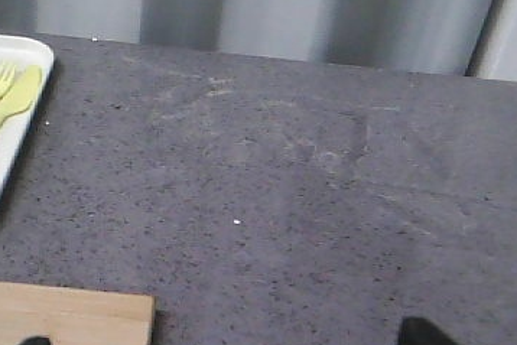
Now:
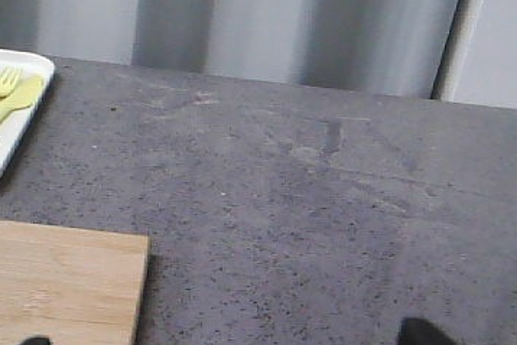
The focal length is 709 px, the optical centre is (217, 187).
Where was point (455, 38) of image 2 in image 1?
[498, 9]
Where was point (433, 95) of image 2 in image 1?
[472, 68]
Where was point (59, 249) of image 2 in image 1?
[55, 319]
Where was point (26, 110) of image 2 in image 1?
[23, 115]
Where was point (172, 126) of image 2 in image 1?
[182, 128]
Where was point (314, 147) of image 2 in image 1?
[337, 152]
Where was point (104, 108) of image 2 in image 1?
[108, 107]
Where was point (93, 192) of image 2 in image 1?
[94, 225]
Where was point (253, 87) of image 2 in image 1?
[271, 68]
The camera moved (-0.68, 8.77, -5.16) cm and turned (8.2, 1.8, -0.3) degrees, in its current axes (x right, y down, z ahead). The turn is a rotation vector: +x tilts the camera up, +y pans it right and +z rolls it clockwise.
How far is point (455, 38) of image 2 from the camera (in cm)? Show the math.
In image 1: (498, 9)
Lens distortion: small
With the camera's turn undone = (498, 9) rotated by (-8.2, -1.8, 0.3) degrees = (467, 117)
Parallax in y = 117 − 38 = 79 px
Pixels from centre = 117 − 187 = -70 px
Depth = (focal length × move down − pixels from centre × move ahead) ÷ parallax = (709 × 8.77 − (-70) × (-5.16)) ÷ 79 = (6217.93 − 361.2) ÷ 79 = 5856.73 ÷ 79 = 74.1 cm
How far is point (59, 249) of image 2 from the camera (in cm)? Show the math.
In image 1: (55, 319)
Lens distortion: small
With the camera's turn undone = (55, 319) rotated by (-8.2, -1.8, 0.3) degrees = (24, 428)
Parallax in y = 428 − 249 = 179 px
Pixels from centre = 428 − 187 = 241 px
Depth = (focal length × move down − pixels from centre × move ahead) ÷ parallax = (709 × 8.77 − 241 × (-5.16)) ÷ 179 = (6217.93 − (-1243.56)) ÷ 179 = 7461.49 ÷ 179 = 41.7 cm
